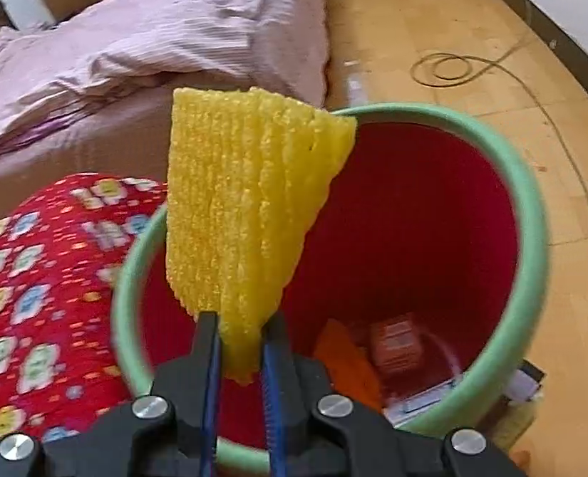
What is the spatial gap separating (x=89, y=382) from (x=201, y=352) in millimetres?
173

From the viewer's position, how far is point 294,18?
3.582 feet

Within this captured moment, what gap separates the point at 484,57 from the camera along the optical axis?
1347 millimetres

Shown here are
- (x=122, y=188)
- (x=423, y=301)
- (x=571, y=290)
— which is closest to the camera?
(x=423, y=301)

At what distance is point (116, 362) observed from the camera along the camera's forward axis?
24.9 centimetres

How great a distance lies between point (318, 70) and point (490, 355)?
117.8 centimetres

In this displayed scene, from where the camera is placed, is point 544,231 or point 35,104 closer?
point 544,231

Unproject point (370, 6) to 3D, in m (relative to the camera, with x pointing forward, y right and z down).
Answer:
(1.979, 0.422, -1.165)

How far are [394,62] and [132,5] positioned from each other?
3.344 ft

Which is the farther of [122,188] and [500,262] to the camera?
[122,188]

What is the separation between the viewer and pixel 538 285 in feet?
0.544

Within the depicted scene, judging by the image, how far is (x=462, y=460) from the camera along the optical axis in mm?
65

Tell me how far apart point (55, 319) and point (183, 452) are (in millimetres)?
253

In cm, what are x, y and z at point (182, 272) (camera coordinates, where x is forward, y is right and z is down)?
(13.7, -3.5, 1.1)

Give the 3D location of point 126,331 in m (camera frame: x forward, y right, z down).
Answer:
(0.231, -0.093, 0.054)

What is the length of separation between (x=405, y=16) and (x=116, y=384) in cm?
198.8

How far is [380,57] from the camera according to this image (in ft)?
5.162

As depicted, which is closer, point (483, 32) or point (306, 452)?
point (306, 452)

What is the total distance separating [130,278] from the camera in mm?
258

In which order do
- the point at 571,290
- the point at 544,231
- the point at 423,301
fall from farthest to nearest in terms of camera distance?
the point at 571,290
the point at 423,301
the point at 544,231

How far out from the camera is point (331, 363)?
40.5 centimetres

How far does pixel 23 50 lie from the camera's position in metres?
1.974

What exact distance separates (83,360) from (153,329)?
0.049 meters
